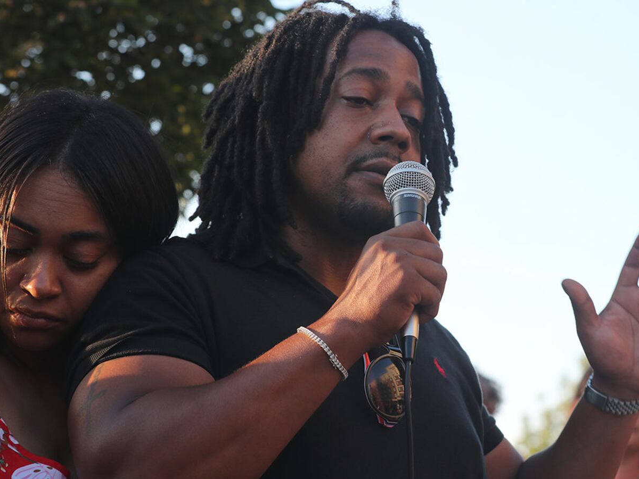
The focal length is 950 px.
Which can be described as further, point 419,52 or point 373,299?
point 419,52

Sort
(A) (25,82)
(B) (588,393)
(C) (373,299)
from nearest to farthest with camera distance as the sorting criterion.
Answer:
(C) (373,299), (B) (588,393), (A) (25,82)

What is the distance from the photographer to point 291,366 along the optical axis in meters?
2.17

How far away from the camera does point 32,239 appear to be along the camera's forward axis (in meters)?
2.60

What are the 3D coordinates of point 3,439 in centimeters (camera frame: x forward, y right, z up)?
(244, -81, -51)

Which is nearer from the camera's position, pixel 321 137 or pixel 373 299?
pixel 373 299

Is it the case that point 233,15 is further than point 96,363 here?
Yes

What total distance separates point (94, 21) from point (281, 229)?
149 inches

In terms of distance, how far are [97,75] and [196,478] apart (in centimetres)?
485

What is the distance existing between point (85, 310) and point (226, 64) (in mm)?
4440

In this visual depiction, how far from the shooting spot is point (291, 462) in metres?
2.41

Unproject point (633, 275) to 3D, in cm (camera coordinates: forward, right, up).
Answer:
(309, 103, -12)

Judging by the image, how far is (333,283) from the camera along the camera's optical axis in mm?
3009

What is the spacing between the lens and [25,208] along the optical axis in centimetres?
261

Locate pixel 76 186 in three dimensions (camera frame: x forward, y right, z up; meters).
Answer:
(2.68, -0.68, 0.15)

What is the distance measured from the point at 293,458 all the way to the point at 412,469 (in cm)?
30

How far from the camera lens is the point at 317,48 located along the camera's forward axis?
325cm

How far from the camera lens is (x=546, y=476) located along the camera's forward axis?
3.14 metres

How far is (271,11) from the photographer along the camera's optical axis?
22.1 ft

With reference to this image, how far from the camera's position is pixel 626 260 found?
3.11 meters

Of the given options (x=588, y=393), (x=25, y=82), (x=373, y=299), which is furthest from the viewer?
(x=25, y=82)

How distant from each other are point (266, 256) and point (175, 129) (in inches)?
165

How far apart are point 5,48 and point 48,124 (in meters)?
3.96
